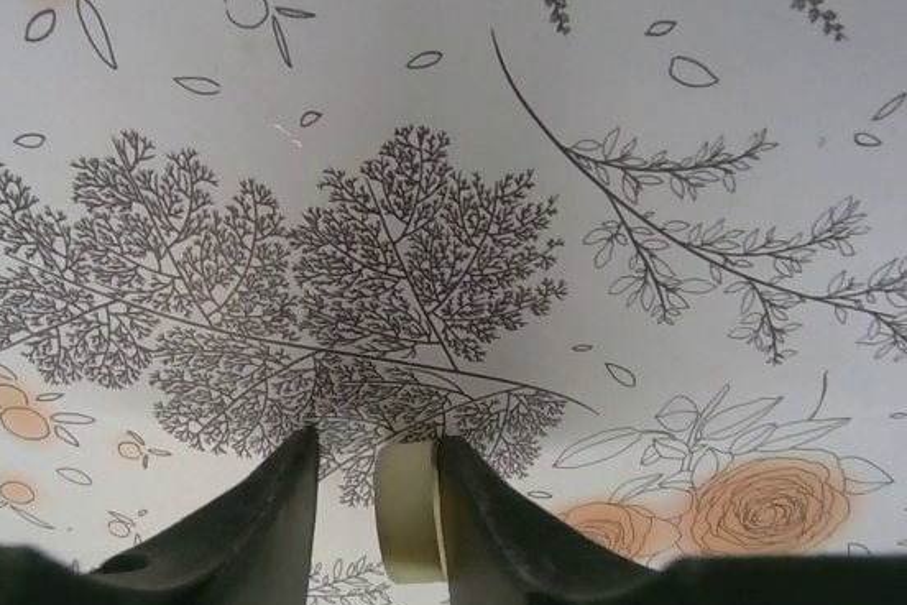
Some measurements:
### How far are the tips of the gripper jaws from the cap? Round it.
0.02 m

